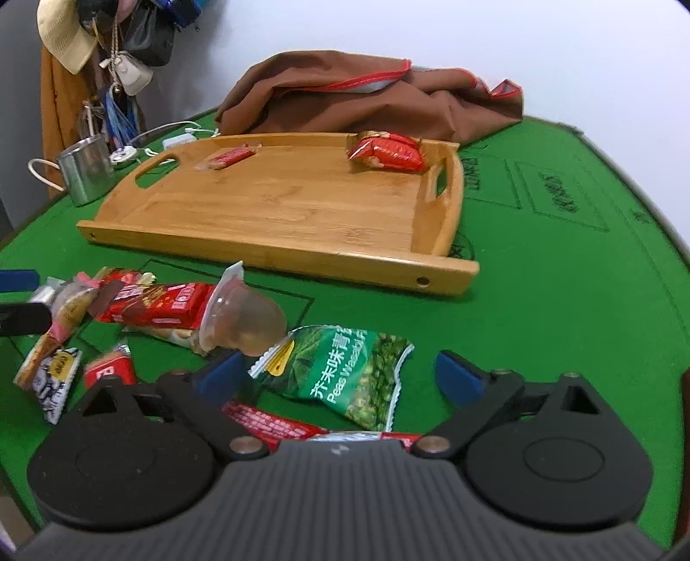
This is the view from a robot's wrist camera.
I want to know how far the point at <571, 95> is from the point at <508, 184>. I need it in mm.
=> about 590 millimetres
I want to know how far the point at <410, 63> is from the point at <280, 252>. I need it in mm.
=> about 416 millimetres
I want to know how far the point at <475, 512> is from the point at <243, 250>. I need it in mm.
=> about 204 millimetres
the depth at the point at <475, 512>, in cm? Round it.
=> about 4 centimetres
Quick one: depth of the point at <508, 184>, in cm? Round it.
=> about 33 centimetres
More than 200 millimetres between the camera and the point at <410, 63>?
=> yes
